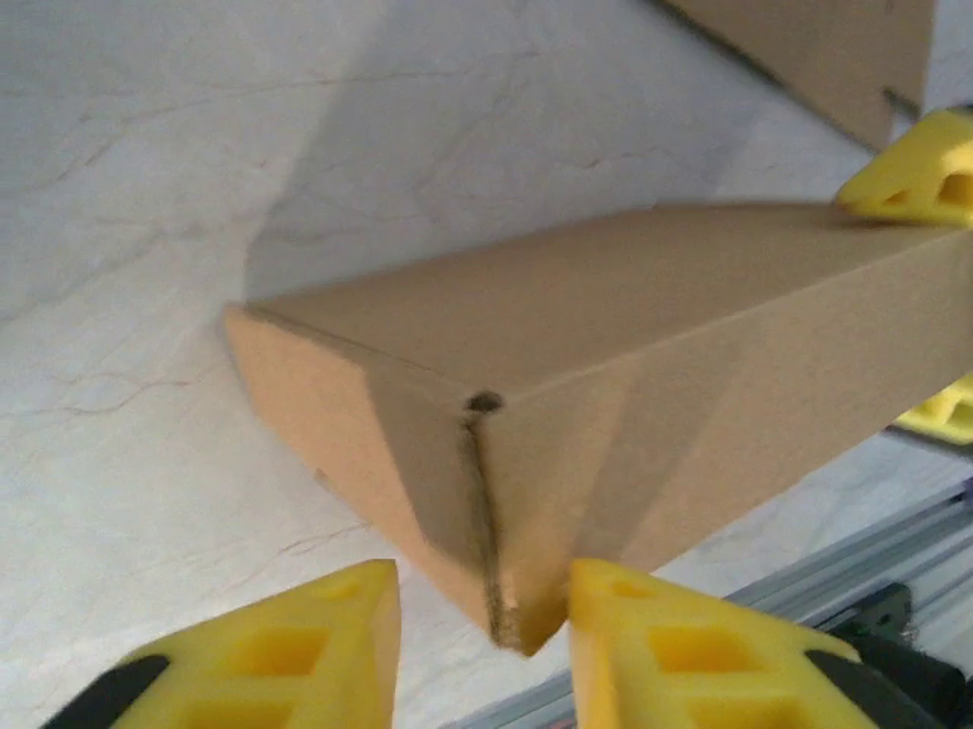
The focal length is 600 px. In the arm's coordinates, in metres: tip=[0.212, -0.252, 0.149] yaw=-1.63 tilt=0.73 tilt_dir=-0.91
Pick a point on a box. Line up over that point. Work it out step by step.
Box: at (599, 388)
Spot straight below the gripper: (482, 592)
Gap right in the image ~ 0.012 m
Gap up in the image ~ 0.032 m
Image right, in the arm's axes = (cos(yaw), sin(yaw)) = (cos(-1.63), sin(-1.63)) = (-0.059, -0.998)
Image up, in the arm's axes = (-sin(yaw), cos(yaw)) = (0.998, -0.059)
Move = gap right * image right + gap up * image up = 0.012 * (-0.059, -0.998) + 0.032 * (0.998, -0.059) = (0.031, -0.014) m
Target = tip + move = (0.212, -0.252) + (0.031, -0.014) = (0.243, -0.266) m
Length of the move = sqrt(0.031**2 + (-0.014)**2) = 0.034 m
Lined up before moving (within 0.02 m)? 0.034 >= 0.02, so no
